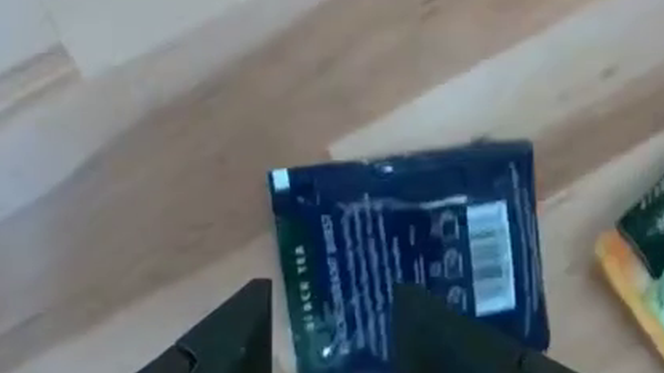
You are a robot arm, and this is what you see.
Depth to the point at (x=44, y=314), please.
~12.7 centimeters

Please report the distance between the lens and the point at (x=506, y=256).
~14.5 centimeters

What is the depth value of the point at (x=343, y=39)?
~14.1 centimeters

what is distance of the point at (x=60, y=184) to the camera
~12.7 centimeters

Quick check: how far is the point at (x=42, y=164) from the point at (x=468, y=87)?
~11.5 centimeters

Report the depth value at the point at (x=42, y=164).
~12.6 centimeters

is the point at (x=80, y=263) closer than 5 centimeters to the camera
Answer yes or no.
no

